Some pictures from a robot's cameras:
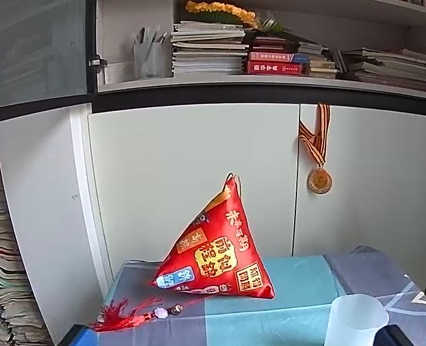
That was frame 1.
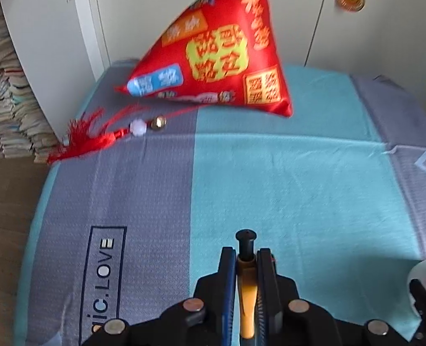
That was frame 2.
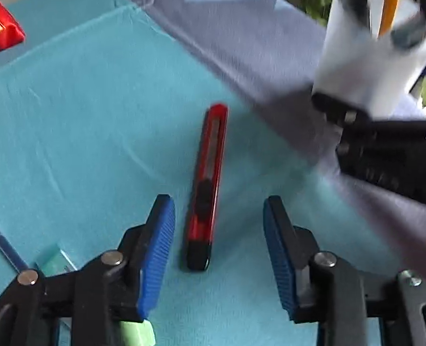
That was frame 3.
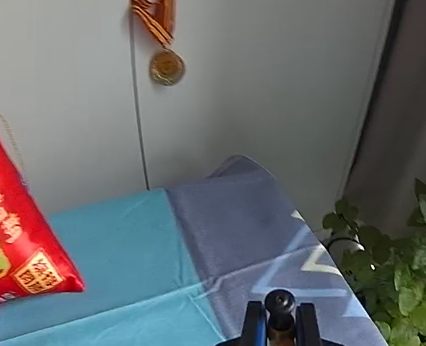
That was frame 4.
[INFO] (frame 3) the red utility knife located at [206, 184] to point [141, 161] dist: 5 cm.
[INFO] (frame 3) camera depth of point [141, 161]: 19 cm.
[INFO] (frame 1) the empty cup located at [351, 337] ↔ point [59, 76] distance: 77 cm.
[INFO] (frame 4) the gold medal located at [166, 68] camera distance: 59 cm.
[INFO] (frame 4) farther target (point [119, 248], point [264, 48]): Point [264, 48].
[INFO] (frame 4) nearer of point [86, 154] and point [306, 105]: Point [86, 154].
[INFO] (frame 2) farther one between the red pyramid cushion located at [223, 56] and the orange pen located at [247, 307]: The red pyramid cushion.
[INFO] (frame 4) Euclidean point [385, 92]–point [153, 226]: 66 cm.
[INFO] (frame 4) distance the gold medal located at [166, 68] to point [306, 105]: 33 cm.
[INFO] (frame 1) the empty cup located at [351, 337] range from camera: 31 cm.
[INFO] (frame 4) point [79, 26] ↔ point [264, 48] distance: 33 cm.
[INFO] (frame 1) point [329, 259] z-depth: 63 cm.
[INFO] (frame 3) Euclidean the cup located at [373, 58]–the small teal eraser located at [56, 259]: 21 cm.
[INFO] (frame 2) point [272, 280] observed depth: 9 cm.
